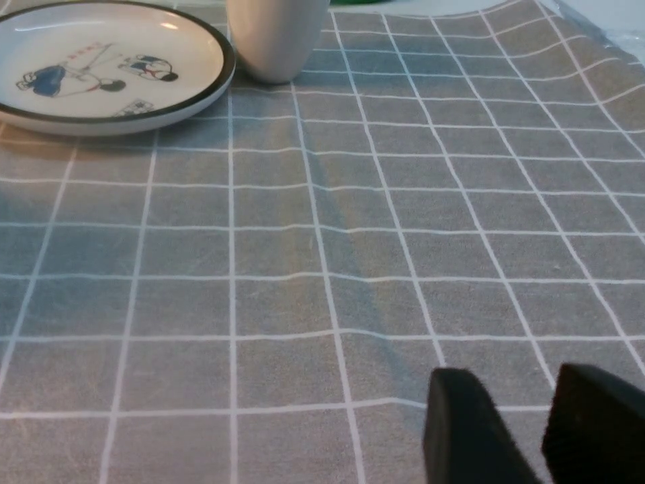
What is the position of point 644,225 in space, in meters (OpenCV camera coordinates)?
(0.190, -0.010, 0.373)

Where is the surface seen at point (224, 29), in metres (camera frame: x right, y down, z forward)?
(-0.084, -0.181, 0.521)

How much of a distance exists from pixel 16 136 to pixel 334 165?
20.0 cm

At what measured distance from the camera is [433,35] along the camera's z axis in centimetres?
55.4

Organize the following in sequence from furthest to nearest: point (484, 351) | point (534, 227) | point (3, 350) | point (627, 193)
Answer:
point (627, 193)
point (534, 227)
point (484, 351)
point (3, 350)

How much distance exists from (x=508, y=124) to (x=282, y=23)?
0.176 meters

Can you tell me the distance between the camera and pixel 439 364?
279 millimetres

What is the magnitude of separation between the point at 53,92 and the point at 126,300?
0.652 feet

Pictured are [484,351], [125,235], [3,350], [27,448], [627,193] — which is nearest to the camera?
[27,448]

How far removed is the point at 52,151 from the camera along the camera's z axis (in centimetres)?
36.9

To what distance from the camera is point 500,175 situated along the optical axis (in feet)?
1.308

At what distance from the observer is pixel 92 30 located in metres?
0.475

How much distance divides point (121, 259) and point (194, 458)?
4.69 inches

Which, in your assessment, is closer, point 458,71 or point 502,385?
point 502,385

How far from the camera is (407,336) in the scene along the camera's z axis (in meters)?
0.289

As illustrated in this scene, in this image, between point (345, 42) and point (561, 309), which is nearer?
point (561, 309)

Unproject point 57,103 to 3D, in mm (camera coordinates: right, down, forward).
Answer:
(-175, -91, 398)

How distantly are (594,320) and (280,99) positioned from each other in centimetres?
25.6

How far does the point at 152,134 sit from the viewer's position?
1.294 feet

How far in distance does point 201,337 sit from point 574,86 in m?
0.378

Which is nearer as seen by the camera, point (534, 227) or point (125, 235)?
point (125, 235)

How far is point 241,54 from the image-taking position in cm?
45.1

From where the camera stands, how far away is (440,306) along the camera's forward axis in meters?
0.306
